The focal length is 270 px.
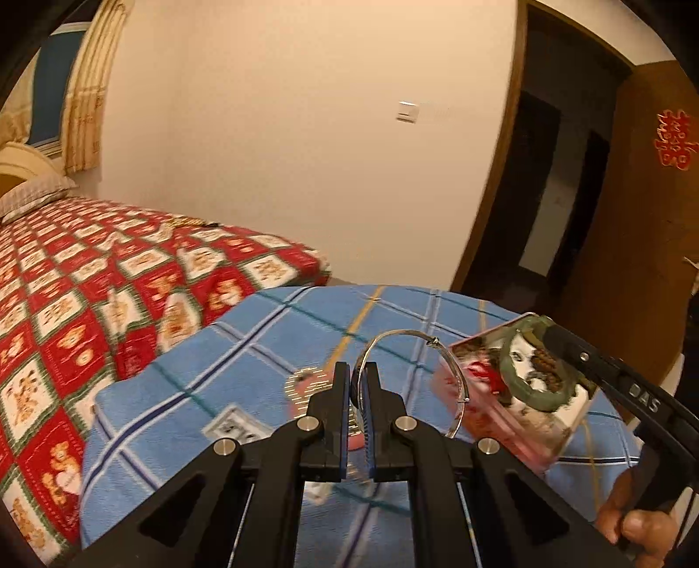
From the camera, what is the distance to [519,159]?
2160 mm

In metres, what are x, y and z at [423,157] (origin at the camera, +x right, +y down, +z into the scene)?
(0.336, -0.583, 1.114)

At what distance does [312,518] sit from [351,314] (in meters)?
0.221

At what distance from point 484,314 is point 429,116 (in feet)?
3.465

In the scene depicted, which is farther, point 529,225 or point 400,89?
point 529,225

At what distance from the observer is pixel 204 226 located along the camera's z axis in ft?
1.752

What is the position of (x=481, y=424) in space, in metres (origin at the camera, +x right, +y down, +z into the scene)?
(0.109, 0.114, 0.181)

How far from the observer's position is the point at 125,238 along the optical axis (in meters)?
0.413

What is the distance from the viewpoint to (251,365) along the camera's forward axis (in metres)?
0.214

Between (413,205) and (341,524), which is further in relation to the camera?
(413,205)

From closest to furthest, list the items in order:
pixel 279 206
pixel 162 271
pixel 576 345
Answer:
pixel 576 345 < pixel 162 271 < pixel 279 206

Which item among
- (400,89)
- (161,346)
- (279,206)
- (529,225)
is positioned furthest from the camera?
(529,225)

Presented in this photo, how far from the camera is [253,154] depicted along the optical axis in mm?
1288

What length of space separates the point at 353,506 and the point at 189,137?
1.895 metres

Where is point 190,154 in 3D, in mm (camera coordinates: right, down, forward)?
(-1009, -845, 1358)

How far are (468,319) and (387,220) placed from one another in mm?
1006

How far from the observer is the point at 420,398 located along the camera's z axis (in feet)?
0.737

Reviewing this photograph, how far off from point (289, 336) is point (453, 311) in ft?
0.747

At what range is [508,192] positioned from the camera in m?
2.344

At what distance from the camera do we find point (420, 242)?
4.231 ft

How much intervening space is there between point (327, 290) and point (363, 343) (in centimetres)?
9.3

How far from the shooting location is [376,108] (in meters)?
1.062

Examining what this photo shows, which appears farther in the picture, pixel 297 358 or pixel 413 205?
pixel 413 205
